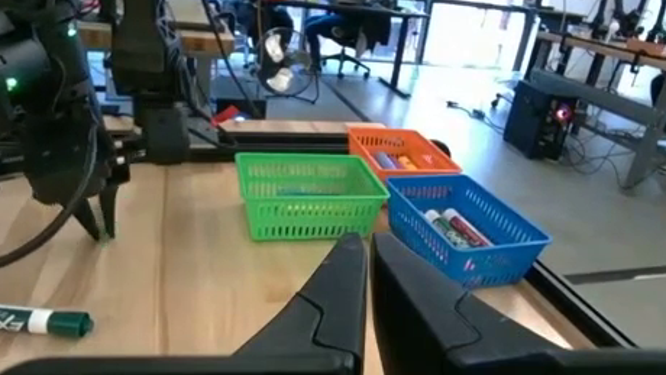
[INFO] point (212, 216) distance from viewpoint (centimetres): 51.8
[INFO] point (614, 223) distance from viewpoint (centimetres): 253.3
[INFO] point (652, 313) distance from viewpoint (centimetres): 184.4
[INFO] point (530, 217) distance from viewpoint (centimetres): 248.3
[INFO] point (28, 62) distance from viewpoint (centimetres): 30.3
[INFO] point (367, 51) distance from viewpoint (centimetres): 415.6
